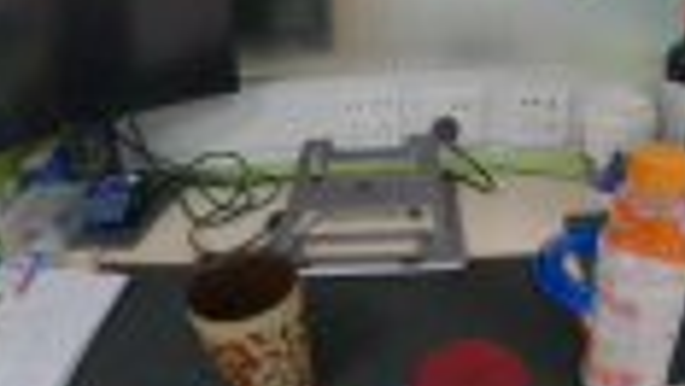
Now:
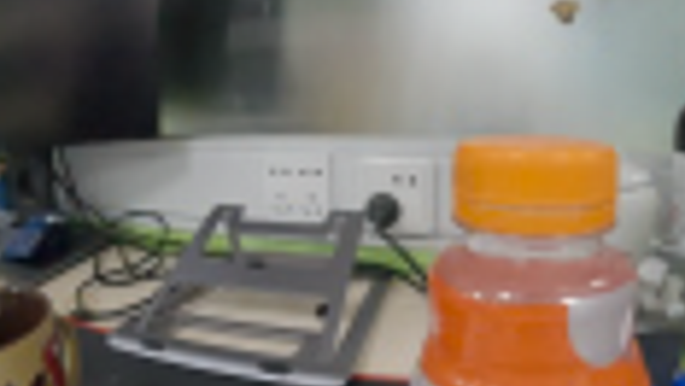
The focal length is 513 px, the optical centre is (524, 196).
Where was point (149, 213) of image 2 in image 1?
[225, 154]
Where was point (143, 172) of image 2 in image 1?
[218, 121]
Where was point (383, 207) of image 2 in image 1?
[446, 127]
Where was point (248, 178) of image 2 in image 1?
[325, 114]
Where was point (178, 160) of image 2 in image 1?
[253, 106]
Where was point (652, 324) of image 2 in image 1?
hidden
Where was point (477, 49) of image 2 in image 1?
[510, 0]
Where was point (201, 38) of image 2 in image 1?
out of view
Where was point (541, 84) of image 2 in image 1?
[561, 26]
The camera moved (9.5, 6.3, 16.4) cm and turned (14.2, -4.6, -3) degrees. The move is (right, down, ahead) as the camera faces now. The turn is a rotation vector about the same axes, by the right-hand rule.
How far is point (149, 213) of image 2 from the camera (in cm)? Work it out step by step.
In image 1: (225, 154)
Lens distortion: too large to triangulate
Depth ≈ 53.3 cm
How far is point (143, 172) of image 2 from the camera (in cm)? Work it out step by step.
In image 1: (218, 121)
Lens distortion: too large to triangulate
Depth ≈ 52.1 cm
